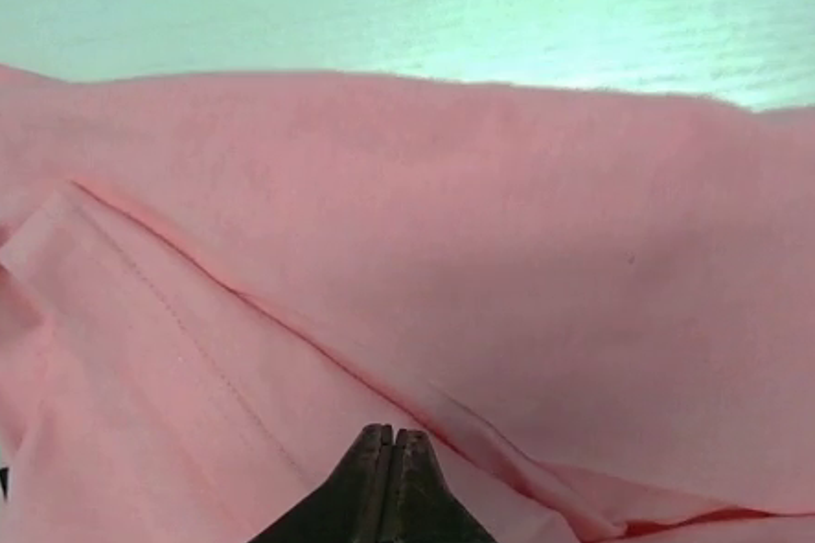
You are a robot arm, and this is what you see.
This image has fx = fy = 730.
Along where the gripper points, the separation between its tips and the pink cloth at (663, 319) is 4.5 centimeters.
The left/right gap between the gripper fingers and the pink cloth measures 6.7 centimeters right.
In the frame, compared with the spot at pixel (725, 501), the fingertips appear higher.
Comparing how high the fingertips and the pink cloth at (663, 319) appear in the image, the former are lower.
